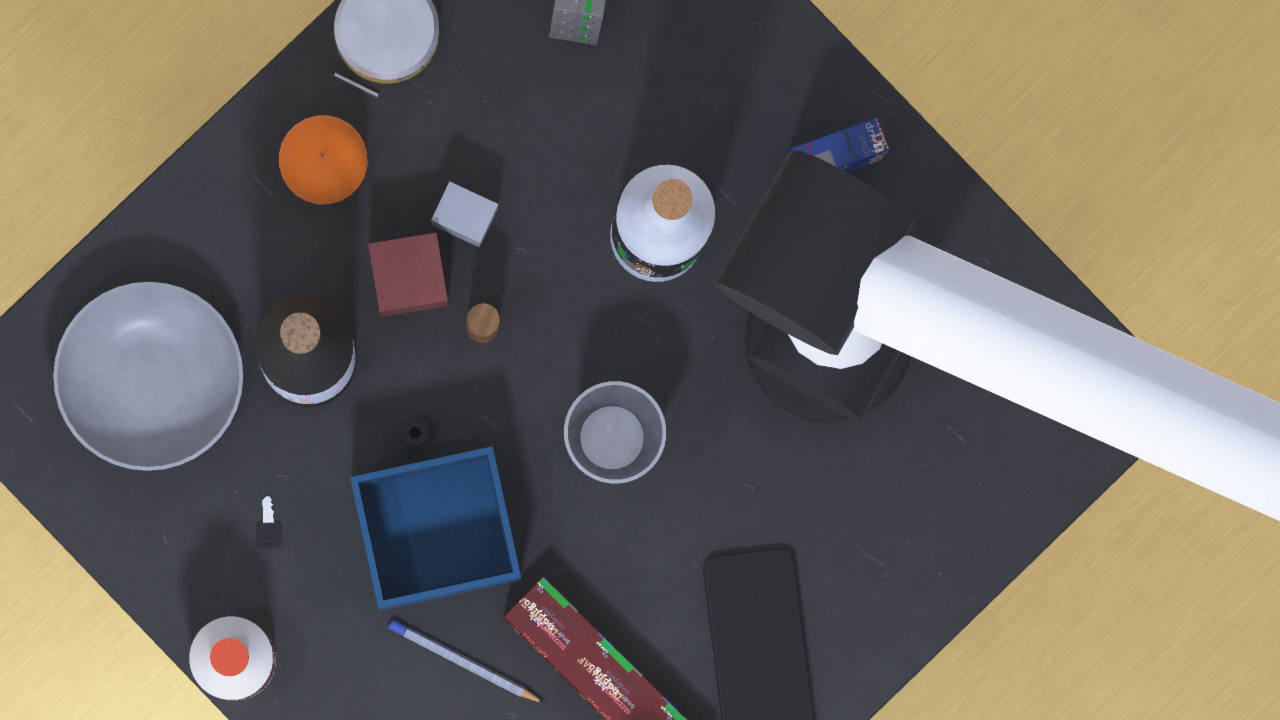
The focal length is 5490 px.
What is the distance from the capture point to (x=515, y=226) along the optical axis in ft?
14.659

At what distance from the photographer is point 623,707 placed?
4406 mm

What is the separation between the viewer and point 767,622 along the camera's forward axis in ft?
14.582

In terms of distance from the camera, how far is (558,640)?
4.408 metres

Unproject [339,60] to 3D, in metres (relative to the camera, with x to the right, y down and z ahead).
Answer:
(-0.245, -0.244, 4.472)

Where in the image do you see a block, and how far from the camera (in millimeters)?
[464,214], 4425 millimeters

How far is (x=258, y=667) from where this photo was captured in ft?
14.202

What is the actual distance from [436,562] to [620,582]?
15.0 cm

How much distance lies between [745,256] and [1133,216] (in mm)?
1498

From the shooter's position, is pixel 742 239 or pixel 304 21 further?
pixel 304 21

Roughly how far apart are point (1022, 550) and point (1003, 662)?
0.900m

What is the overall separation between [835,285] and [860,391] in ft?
1.249

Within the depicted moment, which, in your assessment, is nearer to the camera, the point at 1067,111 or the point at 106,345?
the point at 106,345

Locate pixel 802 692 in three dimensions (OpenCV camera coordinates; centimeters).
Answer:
(13.1, 26.9, 444.2)

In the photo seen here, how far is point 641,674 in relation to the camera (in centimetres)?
440.9

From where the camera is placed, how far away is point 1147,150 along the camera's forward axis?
5393 millimetres

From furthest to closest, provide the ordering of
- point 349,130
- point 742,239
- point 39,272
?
point 39,272, point 349,130, point 742,239

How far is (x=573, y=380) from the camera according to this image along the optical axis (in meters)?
4.461
